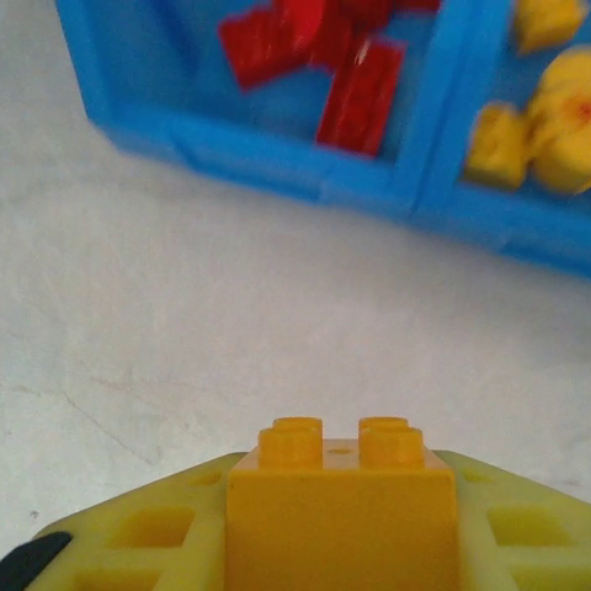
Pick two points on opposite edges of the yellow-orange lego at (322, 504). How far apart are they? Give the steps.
Physical size ≈ 3.2 cm
Opposite edges: (227, 504), (456, 504)
Apparent size = 456 - 227 = 229 px
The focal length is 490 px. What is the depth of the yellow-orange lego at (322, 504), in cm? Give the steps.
Depth = focal length * physical size / apparent size = 490 * 3.2 / 229 = 6.8 cm
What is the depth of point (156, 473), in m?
0.241
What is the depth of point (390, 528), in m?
0.067
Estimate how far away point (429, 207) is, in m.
0.199
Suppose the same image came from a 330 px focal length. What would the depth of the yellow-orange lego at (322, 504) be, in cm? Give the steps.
Depth = focal length * physical size / apparent size = 330 * 3.2 / 229 = 4.6 cm
